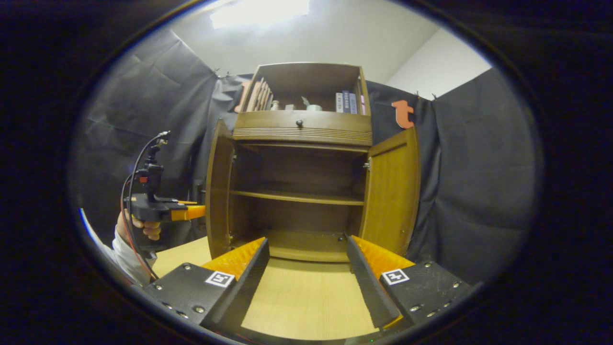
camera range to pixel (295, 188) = 32.9 inches
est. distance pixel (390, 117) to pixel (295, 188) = 33.5 inches
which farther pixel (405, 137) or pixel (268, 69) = pixel (268, 69)
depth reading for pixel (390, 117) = 35.2 inches
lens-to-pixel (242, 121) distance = 19.8 inches
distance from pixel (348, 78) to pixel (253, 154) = 27.7 inches
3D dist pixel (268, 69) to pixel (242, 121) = 18.8 inches
